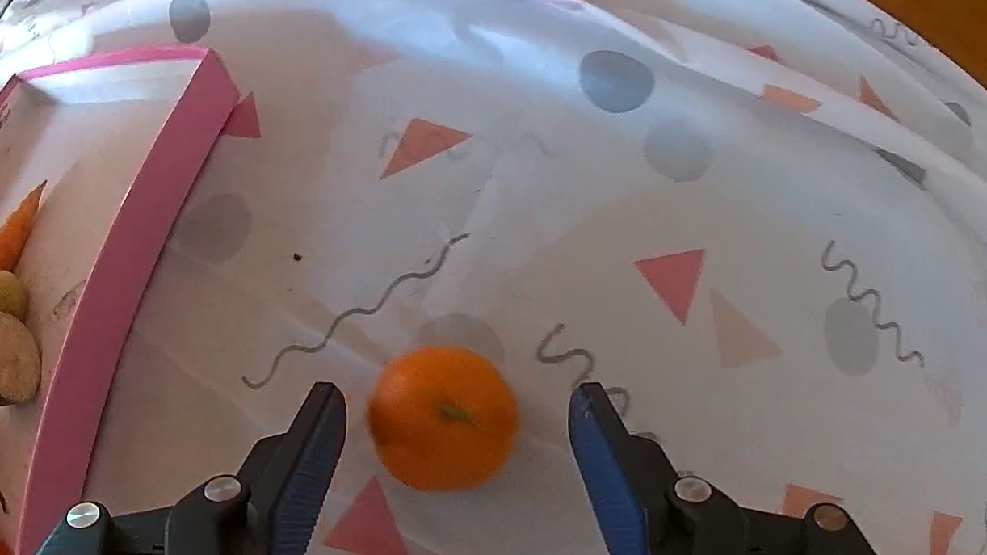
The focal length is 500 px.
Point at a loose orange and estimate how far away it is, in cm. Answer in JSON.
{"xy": [443, 419], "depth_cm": 11.2}
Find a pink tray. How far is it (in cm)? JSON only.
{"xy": [136, 254], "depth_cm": 15.1}
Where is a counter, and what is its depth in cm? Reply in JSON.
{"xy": [750, 149], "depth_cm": 16.6}
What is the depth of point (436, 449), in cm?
11.2
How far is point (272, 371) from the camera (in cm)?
14.8
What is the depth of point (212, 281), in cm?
16.3
